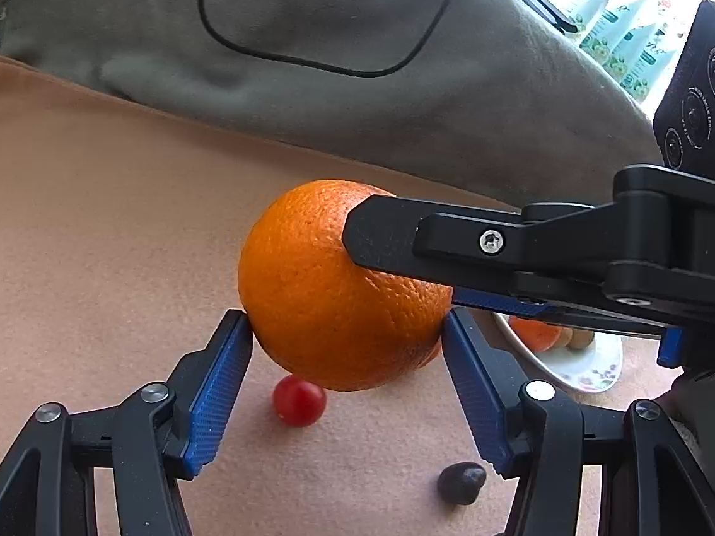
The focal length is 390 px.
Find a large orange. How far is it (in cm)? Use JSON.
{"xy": [346, 326], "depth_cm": 9.8}
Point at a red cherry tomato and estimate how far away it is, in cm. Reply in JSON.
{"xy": [300, 403], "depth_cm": 15.5}
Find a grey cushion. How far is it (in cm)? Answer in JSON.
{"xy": [500, 110], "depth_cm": 28.6}
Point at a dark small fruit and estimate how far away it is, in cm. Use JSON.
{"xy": [461, 480], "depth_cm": 15.3}
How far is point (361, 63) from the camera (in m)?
0.255
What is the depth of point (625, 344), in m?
0.329
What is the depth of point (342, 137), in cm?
28.8
